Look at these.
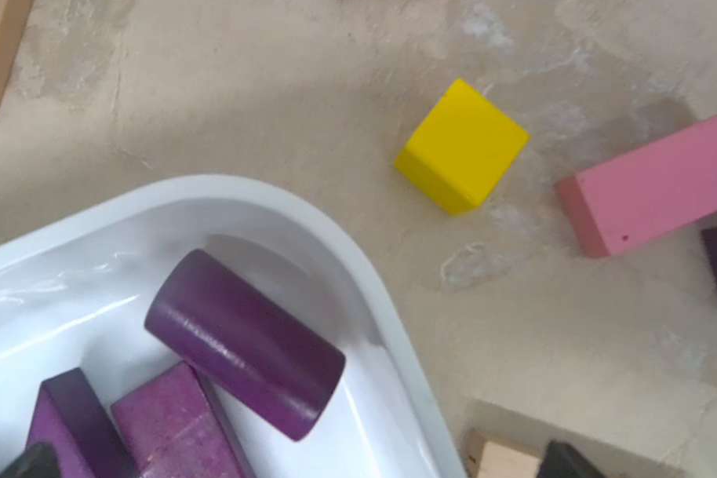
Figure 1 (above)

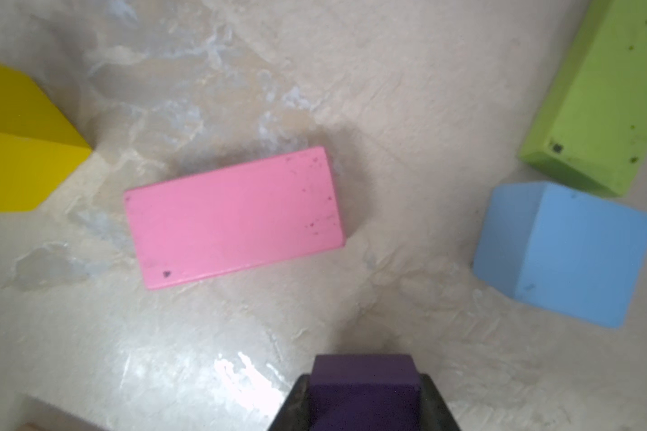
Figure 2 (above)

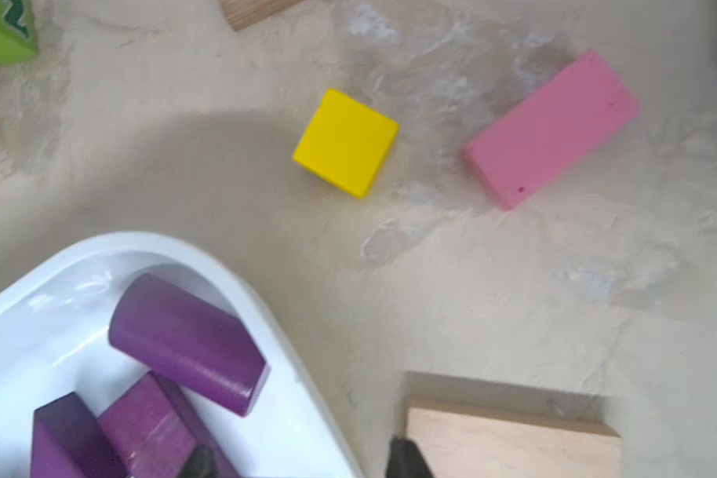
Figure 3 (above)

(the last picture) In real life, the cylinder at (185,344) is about 62 millimeters long.
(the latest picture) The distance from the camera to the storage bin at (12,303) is 178 millimeters.
